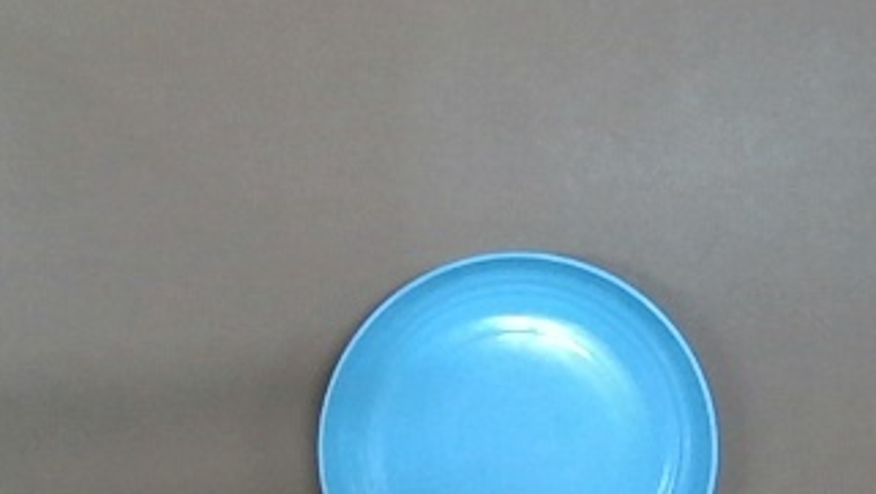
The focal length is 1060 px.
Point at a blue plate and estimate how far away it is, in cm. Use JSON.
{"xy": [517, 427], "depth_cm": 53.8}
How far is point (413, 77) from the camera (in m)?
0.537
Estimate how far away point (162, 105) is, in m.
0.541
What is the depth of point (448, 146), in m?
0.539
